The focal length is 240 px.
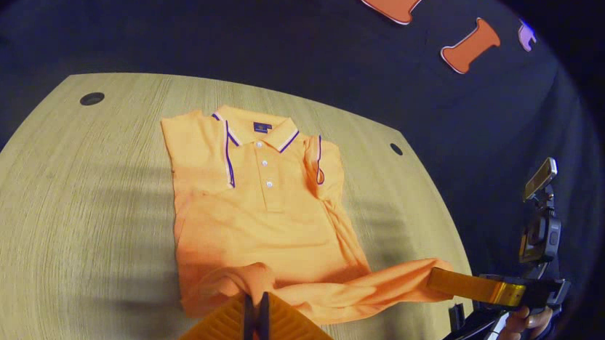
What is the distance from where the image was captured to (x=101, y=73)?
0.409 meters

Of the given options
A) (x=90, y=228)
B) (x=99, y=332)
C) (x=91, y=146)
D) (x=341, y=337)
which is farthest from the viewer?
(x=91, y=146)

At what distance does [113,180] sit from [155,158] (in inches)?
3.15

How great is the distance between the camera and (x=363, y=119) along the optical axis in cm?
78.7

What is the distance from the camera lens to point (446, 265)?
23.5 centimetres

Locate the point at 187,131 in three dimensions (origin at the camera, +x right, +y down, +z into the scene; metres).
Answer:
(-0.198, -0.082, 0.370)

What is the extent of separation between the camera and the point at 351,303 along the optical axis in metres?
0.219

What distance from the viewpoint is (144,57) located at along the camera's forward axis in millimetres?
423

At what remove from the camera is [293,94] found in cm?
65.5

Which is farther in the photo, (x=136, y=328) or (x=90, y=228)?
(x=90, y=228)

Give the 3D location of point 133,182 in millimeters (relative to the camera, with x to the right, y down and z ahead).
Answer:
(-227, 13, 255)

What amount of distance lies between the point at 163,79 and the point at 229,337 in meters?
0.626

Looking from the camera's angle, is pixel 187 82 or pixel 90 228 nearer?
pixel 90 228

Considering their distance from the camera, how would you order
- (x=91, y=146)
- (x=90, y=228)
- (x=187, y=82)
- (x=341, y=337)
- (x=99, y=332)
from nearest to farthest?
(x=99, y=332) → (x=90, y=228) → (x=341, y=337) → (x=91, y=146) → (x=187, y=82)

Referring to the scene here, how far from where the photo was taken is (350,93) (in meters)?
0.669

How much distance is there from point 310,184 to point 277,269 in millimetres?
182

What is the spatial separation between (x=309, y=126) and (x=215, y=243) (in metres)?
0.412

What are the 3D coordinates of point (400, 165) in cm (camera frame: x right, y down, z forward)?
(29.4, -2.4, 65.7)

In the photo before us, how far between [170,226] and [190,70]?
480 millimetres

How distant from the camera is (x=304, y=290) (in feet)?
0.643

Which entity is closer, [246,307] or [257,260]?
[246,307]

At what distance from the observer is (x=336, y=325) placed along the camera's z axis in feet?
0.761

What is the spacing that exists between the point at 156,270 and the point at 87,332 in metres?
0.125
